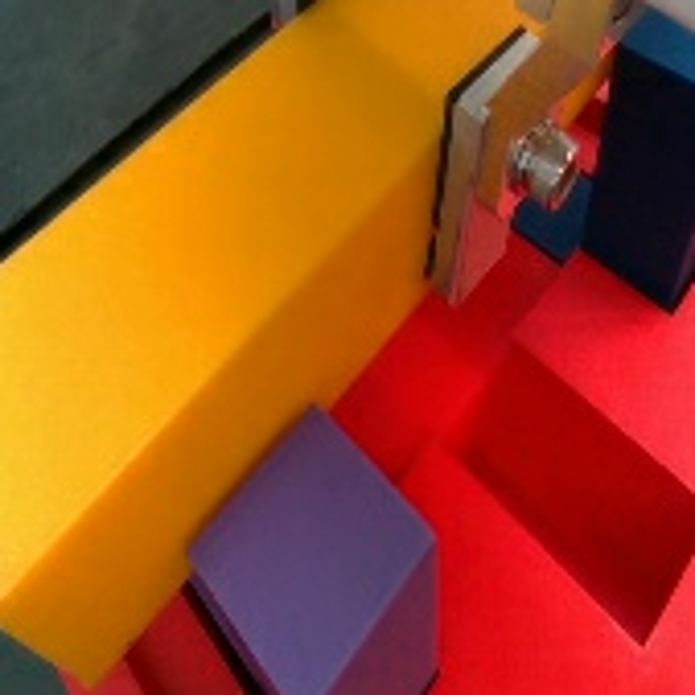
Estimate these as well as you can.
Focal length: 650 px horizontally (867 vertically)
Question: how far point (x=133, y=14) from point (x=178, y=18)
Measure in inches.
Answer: ~0.9 in

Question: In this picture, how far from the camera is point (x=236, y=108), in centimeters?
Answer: ~11.4 cm

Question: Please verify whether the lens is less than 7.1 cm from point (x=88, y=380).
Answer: No

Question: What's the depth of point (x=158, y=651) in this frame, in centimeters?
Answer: ~16.6 cm

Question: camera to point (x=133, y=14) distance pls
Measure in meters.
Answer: ~0.329 m

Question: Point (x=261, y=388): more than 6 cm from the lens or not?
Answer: Yes

